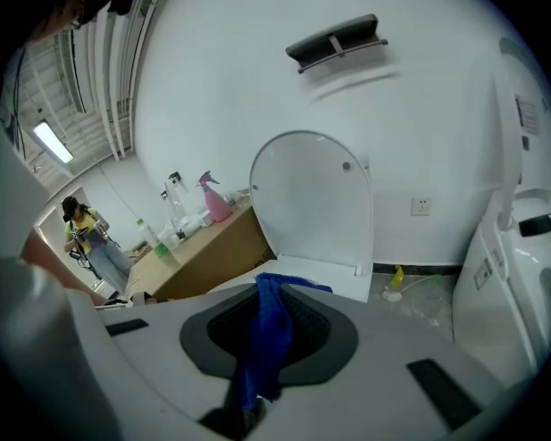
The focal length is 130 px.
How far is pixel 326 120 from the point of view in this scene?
1.344 ft

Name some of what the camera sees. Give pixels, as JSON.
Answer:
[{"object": "cloth", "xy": [264, 348]}]

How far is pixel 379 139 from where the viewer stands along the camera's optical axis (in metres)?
0.355

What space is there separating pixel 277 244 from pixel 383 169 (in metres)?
0.495

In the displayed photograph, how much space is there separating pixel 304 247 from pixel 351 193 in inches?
9.53

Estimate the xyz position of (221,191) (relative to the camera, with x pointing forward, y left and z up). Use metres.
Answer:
(1.043, 0.445, 0.237)

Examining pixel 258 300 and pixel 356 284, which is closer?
pixel 258 300

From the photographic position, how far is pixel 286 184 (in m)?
0.357

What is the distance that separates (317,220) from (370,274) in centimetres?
22.6

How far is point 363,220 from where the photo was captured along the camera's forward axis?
10.65 inches

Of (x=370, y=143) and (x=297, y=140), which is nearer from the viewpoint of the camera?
(x=297, y=140)

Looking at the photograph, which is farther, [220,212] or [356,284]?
[220,212]

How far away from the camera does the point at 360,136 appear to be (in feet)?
1.259

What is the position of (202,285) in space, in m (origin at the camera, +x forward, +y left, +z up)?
(0.354, 0.219, -0.195)

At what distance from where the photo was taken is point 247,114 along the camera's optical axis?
544mm

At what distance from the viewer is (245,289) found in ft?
0.307

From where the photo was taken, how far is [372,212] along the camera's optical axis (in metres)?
0.253

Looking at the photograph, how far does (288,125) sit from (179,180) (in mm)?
1530
